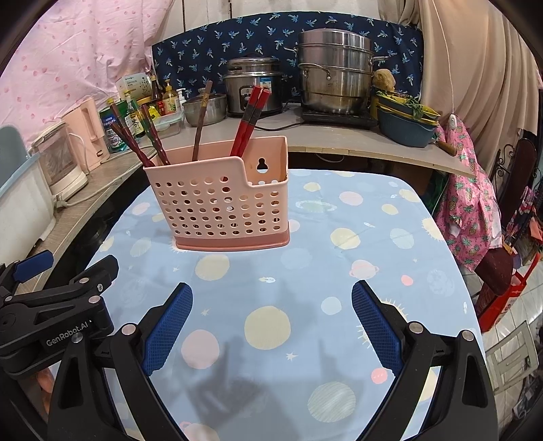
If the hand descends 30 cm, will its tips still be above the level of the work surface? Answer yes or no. No
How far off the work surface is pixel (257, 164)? 10.4 cm
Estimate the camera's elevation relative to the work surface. 23.2 cm
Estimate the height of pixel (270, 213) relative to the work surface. 5.9 cm
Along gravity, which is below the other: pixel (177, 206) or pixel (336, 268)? Pixel (336, 268)
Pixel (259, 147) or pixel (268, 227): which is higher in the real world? Pixel (259, 147)
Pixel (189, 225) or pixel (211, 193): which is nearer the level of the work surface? Pixel (189, 225)
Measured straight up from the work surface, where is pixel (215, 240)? 1.8 cm
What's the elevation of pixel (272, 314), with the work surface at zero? 0.0 cm
